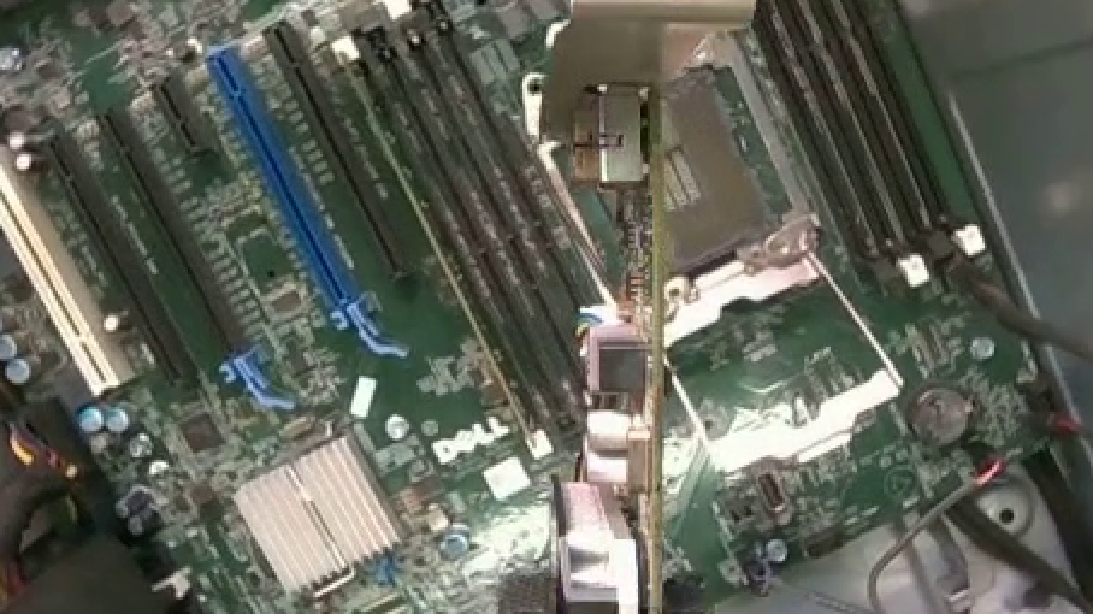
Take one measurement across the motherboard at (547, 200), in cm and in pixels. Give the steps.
Real size ≈ 32.0 cm
Opposite edges: (30, 394), (919, 62)
Size in pixels = sqrt((919 - 30)^2 + (394 - 62)^2) = 949 px
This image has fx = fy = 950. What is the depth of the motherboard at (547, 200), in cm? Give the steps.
Depth = focal length * real size / size in pixels = 950 * 32.0 / 949 = 32.0 cm
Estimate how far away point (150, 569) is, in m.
0.326
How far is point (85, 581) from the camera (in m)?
0.278
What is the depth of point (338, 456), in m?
0.317
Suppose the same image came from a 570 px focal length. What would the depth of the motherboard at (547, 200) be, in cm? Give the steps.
Depth = focal length * real size / size in pixels = 570 * 32.0 / 949 = 19.2 cm
